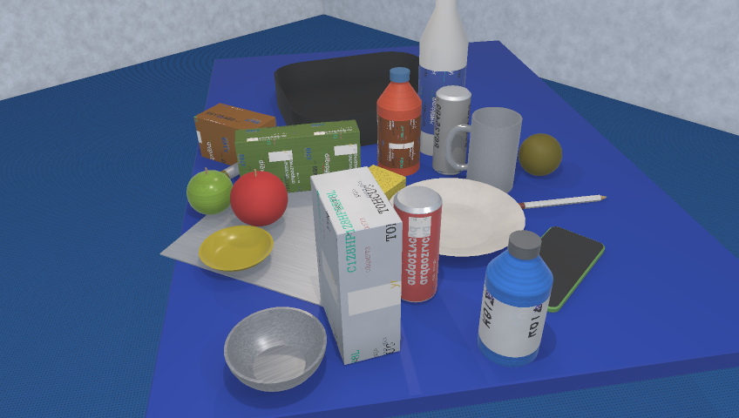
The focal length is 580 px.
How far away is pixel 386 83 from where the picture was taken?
4.103 feet

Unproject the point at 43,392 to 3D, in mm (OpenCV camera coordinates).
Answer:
(-895, 503, 1585)

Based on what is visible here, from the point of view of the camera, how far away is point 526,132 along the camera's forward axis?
3.444 ft

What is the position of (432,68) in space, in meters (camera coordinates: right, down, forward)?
(0.098, -0.219, 0.900)

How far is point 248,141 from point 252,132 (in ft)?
0.090

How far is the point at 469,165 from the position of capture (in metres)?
0.879

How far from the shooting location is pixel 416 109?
2.869 ft

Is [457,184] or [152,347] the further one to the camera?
[152,347]

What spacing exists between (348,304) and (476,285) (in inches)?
8.38

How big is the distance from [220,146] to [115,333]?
42.63 inches

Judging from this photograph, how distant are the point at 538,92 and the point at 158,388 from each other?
0.938 meters

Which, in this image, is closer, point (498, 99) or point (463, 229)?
point (463, 229)

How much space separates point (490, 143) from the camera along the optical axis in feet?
2.718

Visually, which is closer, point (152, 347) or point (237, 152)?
point (237, 152)

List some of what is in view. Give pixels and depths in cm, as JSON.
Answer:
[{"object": "mug", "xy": [490, 146], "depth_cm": 83.1}, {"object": "plate", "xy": [473, 216], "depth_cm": 82.1}, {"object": "can", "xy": [419, 241], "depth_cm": 62.7}, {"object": "ball", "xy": [540, 154], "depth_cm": 88.0}]

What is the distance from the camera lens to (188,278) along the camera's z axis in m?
0.729

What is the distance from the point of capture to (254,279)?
2.370 ft

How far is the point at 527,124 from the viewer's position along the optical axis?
108.0 cm
